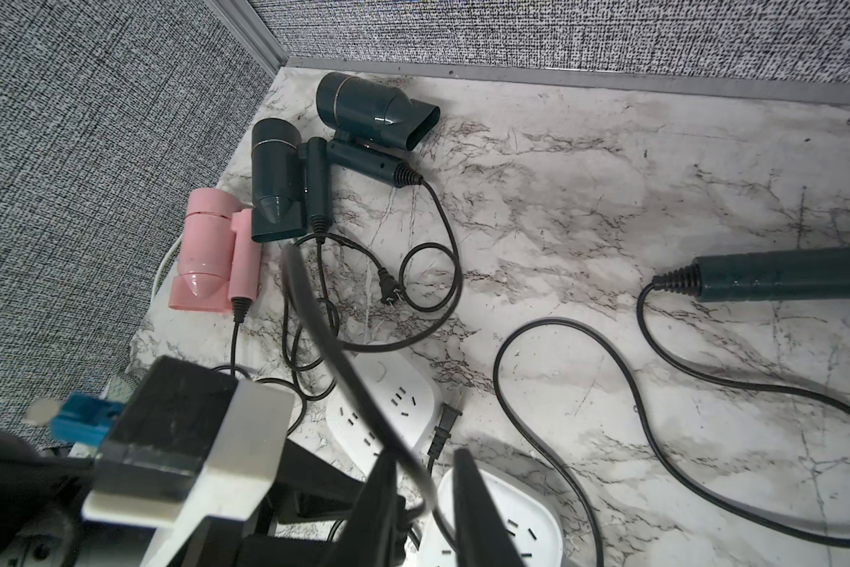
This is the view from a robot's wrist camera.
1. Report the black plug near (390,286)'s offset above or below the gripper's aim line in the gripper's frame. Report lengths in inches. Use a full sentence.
For the arm to point straight at the black plug near (390,286), its up/down shift in the end effector's frame is 2.9 in down.
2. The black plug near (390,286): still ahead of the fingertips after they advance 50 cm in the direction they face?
No
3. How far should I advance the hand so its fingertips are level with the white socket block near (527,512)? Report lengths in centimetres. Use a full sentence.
In the gripper's forward direction, the gap from the tips to the white socket block near (527,512) measures 8.7 cm.
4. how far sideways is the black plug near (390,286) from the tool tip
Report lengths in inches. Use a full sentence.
The sideways correction needed to align the end effector with the black plug near (390,286) is 1.6 in to the left.
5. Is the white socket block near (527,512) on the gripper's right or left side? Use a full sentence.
The lateral correction needed for the white socket block near (527,512) is to the right.
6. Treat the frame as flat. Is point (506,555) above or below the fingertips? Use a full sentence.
In the frame, point (506,555) is below the fingertips.
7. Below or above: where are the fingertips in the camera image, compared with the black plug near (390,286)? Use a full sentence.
The fingertips appear below the black plug near (390,286) in the camera image.
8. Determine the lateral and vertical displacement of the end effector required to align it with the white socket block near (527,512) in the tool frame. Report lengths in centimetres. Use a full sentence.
To center the white socket block near (527,512) on the tool axis, the gripper moves 7.5 cm to the right and 16.3 cm down.
